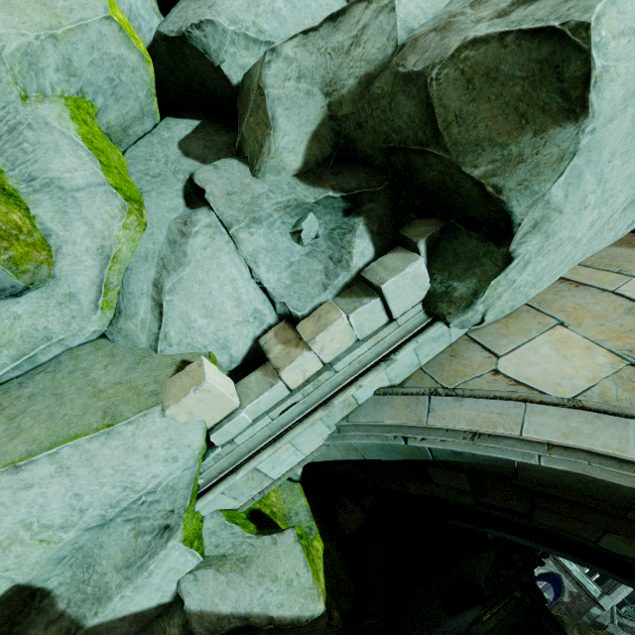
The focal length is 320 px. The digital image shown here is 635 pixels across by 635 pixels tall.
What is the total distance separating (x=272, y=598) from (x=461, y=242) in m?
3.54

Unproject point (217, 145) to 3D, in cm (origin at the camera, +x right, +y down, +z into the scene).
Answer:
(-127, -220, 405)

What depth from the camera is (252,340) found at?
136 inches

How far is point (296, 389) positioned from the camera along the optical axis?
10.3 feet

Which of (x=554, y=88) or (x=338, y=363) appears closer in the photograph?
(x=554, y=88)

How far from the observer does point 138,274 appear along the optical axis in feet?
11.3

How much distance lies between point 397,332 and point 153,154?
3.90m

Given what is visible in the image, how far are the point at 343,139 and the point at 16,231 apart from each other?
3.13m

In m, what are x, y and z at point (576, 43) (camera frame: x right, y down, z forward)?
(1.48, -1.56, 1.81)

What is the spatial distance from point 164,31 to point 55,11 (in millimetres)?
1129

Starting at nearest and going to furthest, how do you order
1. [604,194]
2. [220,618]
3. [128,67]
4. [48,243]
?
[604,194] < [220,618] < [48,243] < [128,67]

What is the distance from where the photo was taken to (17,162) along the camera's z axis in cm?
316

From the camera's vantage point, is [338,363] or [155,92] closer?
[338,363]

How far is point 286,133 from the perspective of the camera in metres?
3.16

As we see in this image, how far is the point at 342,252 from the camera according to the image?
3.22m

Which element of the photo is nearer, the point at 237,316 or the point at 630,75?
the point at 630,75

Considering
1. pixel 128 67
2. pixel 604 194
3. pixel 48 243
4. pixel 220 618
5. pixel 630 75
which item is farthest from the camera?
pixel 128 67

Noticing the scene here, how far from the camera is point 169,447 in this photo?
2.78 metres

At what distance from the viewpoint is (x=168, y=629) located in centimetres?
275

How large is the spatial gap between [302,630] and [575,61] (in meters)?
4.54

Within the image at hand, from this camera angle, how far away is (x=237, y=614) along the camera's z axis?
271 centimetres

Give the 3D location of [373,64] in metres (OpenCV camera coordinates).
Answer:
(0.49, -2.20, 2.76)

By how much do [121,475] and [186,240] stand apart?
2245 mm
